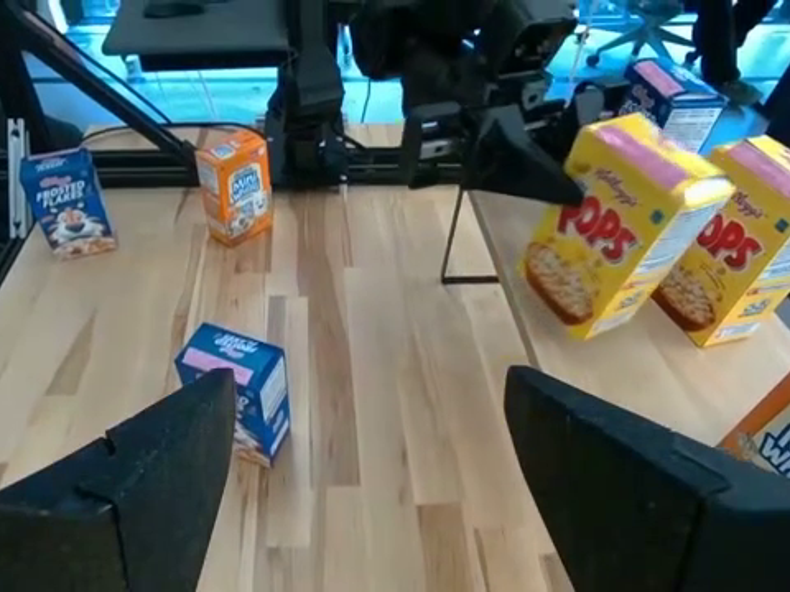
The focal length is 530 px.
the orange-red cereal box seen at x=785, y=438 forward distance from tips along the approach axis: 0.106 meters
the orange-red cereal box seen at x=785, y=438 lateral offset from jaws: right: 0.199 meters
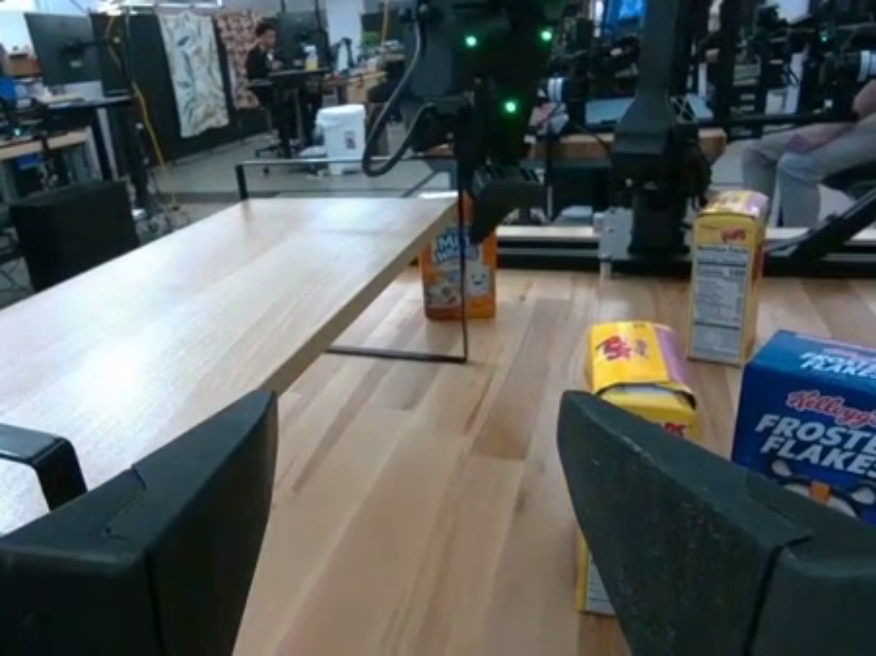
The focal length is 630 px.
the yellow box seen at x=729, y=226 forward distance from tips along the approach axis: 0.365 meters
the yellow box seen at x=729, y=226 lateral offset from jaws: right: 0.257 meters
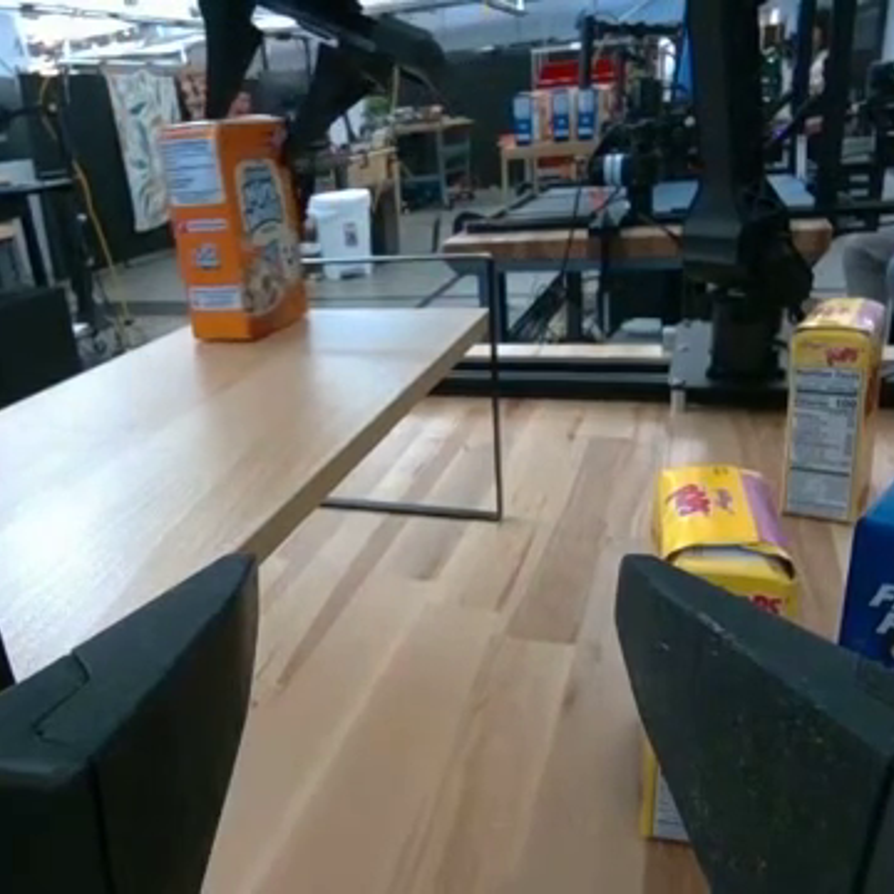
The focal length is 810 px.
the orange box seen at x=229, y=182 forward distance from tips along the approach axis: 0.369 meters
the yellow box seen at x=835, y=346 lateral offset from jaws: right: 0.257 meters
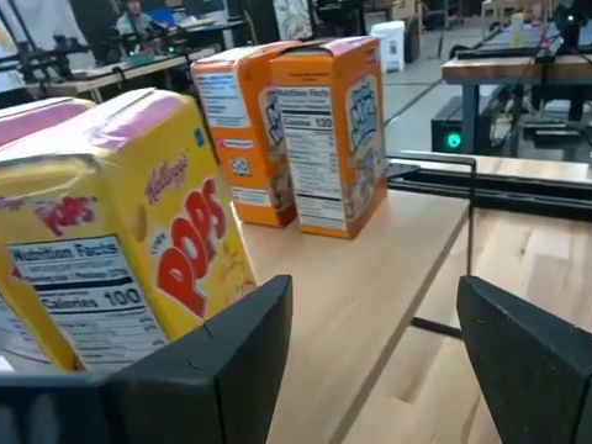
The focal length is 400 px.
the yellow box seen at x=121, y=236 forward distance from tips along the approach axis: 0.012 meters
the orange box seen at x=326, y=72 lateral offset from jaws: left: 0.021 meters
